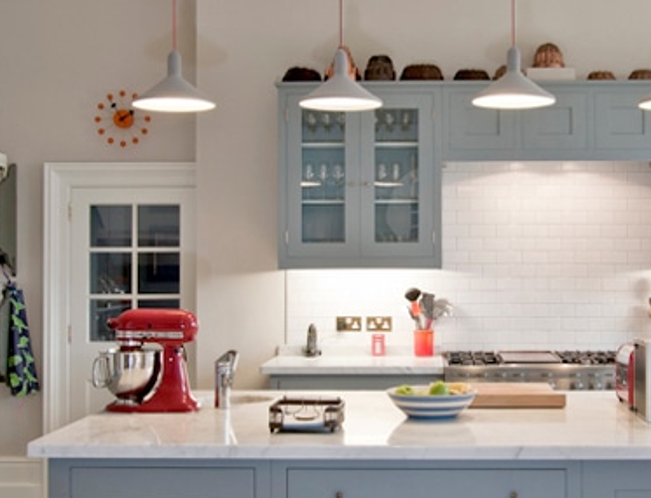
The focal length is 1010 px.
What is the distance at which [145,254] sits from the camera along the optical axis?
6.24m

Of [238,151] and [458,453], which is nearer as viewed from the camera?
[458,453]

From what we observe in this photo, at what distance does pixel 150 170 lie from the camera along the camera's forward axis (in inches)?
244

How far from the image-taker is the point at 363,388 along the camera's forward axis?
17.6 ft

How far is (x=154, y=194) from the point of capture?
6.24 m

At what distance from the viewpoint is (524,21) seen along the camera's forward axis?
5.80 m

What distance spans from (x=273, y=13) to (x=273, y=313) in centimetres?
174

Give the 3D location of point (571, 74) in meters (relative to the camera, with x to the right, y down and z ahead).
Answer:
(1.35, -0.96, 5.48)

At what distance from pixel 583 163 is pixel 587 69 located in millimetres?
543

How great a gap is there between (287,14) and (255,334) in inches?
73.3

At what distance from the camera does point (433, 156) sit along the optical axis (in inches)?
216

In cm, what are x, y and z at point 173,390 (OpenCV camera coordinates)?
(-52, 49, 352)

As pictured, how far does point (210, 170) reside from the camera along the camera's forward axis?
19.5 ft

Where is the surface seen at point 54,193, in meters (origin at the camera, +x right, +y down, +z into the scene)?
(-1.62, -0.34, 6.21)

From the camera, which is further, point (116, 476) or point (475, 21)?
point (475, 21)

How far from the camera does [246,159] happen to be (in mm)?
5906

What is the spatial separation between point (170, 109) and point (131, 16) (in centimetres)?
254

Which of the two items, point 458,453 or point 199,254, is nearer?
point 458,453

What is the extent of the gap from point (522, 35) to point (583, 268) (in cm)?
139

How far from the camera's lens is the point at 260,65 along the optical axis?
19.4ft

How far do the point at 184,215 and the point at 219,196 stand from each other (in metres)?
0.39
